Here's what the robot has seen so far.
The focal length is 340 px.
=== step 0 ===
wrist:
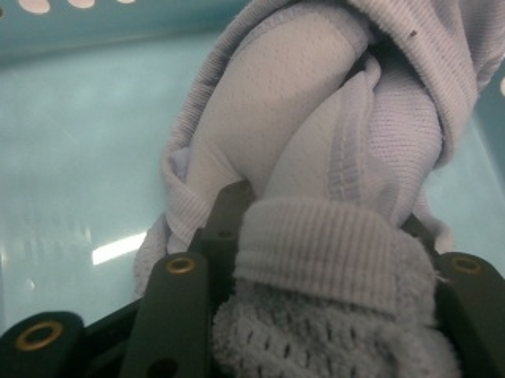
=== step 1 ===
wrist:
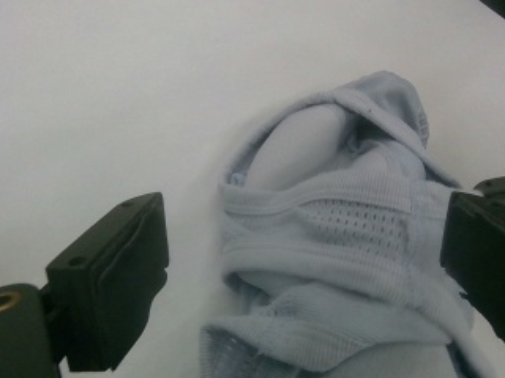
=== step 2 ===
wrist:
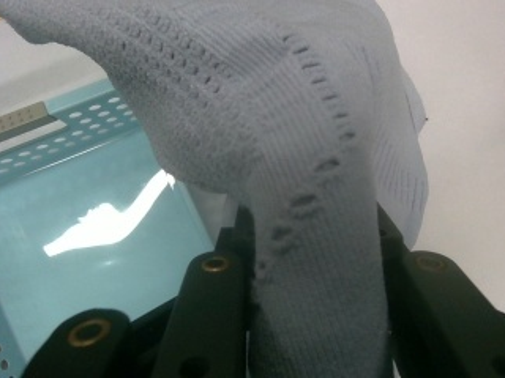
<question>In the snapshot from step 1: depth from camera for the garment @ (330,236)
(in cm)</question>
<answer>Roughly 12.8 centimeters from the viewpoint.</answer>
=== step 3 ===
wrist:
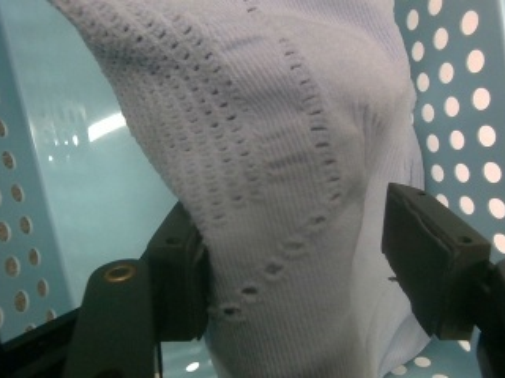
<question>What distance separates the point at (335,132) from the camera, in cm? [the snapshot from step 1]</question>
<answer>About 18.6 centimeters.</answer>
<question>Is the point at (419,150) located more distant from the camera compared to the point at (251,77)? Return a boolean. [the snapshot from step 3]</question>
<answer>True</answer>
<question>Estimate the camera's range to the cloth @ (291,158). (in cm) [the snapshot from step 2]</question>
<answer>Its depth is about 7.0 centimeters.</answer>
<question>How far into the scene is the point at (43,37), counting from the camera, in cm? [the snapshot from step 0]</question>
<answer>It's about 12.9 centimeters away.</answer>
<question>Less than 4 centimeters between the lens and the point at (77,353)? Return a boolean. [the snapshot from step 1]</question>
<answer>False</answer>
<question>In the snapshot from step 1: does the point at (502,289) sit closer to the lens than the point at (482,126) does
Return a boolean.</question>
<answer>True</answer>
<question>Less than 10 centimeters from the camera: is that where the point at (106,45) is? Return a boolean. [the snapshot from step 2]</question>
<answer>True</answer>
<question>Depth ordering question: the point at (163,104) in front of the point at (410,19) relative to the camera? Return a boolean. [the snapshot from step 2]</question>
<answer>True</answer>
